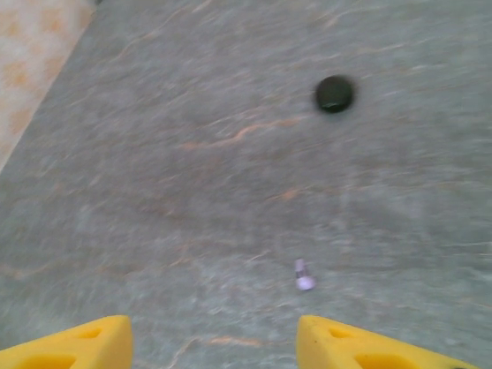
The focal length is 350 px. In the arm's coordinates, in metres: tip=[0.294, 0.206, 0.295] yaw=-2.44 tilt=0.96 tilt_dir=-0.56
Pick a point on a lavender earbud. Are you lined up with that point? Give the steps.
Lavender earbud: pixel (304, 275)
Spot straight below the gripper: (331, 352)
Gap right in the image ~ -0.016 m
Gap up in the image ~ 0.072 m
Image right, in the arm's axes = (cos(yaw), sin(yaw)) = (cos(-2.44), sin(-2.44)) = (-0.764, -0.645)
Image up, in the arm's axes = (-sin(yaw), cos(yaw)) = (0.645, -0.764)
Move = gap right * image right + gap up * image up = -0.016 * (-0.764, -0.645) + 0.072 * (0.645, -0.764) = (0.059, -0.045) m
Target = tip + move = (0.294, 0.206) + (0.059, -0.045) = (0.353, 0.161) m
Length of the move = sqrt(0.059**2 + (-0.045)**2) = 0.074 m
Lined up (within 0.02 m)? 0.074 >= 0.02, so no
